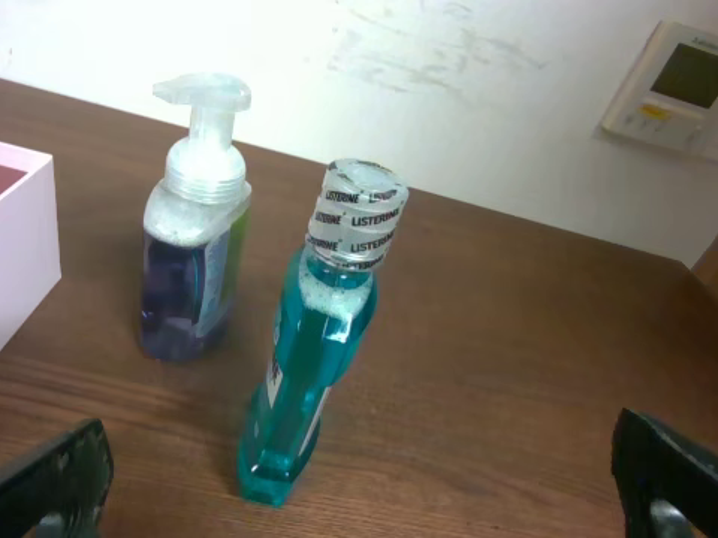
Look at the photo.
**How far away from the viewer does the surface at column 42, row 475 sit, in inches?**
2.9 inches from the camera.

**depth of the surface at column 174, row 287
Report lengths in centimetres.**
Roughly 26.5 centimetres from the viewpoint.

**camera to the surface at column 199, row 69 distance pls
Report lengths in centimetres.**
It's about 54.7 centimetres away.

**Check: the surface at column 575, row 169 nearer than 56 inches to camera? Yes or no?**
Yes

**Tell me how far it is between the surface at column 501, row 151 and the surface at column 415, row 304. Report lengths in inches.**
That's roughly 11.2 inches.

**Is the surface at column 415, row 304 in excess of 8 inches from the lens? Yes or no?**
Yes

